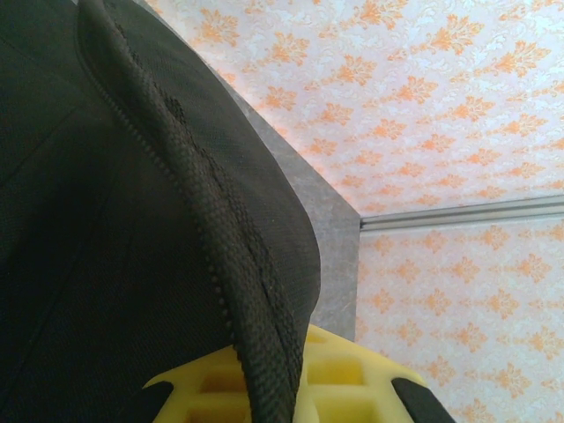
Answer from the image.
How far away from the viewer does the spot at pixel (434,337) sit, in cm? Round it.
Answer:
74
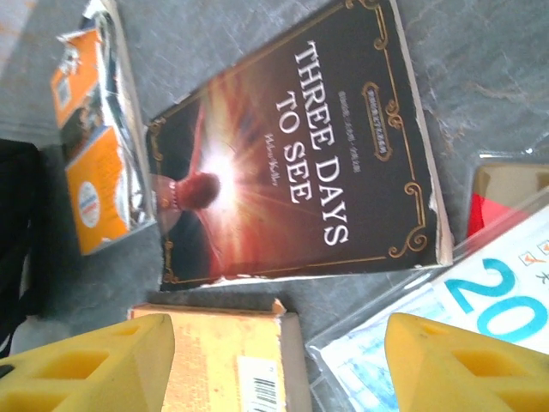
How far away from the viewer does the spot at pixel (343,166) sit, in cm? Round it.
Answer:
17
